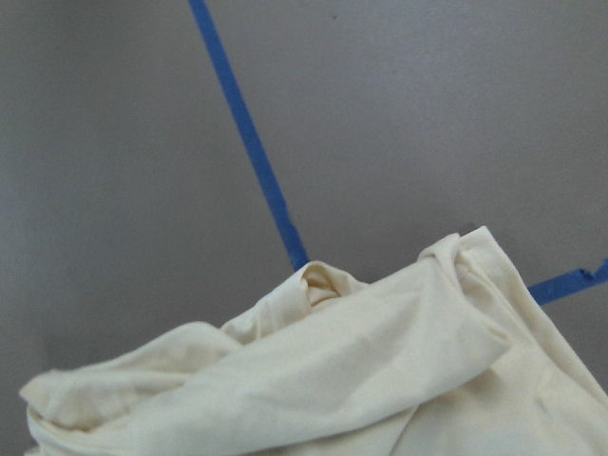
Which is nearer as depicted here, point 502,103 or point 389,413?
point 389,413

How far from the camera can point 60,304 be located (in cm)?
26.6

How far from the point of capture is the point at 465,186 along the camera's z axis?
228mm

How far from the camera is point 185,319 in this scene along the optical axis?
0.248m

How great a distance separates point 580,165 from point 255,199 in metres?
0.170

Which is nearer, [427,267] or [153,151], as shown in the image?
[427,267]

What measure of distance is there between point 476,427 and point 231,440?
0.109 meters

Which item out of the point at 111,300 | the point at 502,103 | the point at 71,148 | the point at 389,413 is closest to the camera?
the point at 389,413

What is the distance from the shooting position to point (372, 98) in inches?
9.71

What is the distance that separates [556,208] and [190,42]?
0.762ft

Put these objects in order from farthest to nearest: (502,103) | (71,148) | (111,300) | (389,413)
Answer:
1. (71,148)
2. (111,300)
3. (502,103)
4. (389,413)

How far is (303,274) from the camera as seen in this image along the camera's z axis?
226 mm

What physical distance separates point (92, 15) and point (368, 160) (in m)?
0.215

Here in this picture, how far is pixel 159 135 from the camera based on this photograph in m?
0.271

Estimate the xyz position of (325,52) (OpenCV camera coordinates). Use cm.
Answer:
(1.2, -10.2, 25.7)

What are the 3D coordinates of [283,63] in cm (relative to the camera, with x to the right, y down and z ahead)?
(-1.3, -9.7, 26.2)

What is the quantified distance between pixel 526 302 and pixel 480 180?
0.065 meters

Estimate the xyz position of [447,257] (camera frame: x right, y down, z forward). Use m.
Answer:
(0.068, 0.015, 0.208)

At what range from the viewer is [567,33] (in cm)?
22.9

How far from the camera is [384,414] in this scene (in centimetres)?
19.2

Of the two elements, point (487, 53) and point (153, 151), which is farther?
point (153, 151)

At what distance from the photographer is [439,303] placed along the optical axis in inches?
7.37

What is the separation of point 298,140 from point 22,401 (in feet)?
0.740
